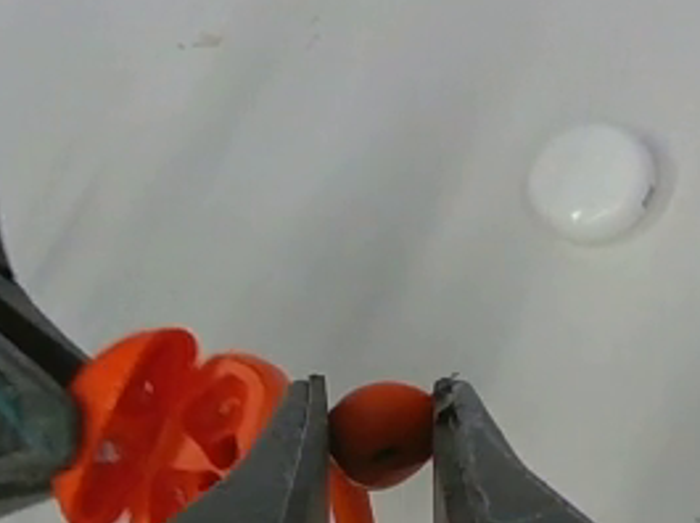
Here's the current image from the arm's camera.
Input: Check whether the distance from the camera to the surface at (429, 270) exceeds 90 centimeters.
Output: no
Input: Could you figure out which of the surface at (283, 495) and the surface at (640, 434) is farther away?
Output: surface at (640, 434)
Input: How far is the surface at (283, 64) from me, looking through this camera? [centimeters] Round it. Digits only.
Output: 52
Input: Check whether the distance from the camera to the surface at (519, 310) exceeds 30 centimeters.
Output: yes
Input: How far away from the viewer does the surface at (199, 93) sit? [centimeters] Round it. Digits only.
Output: 54
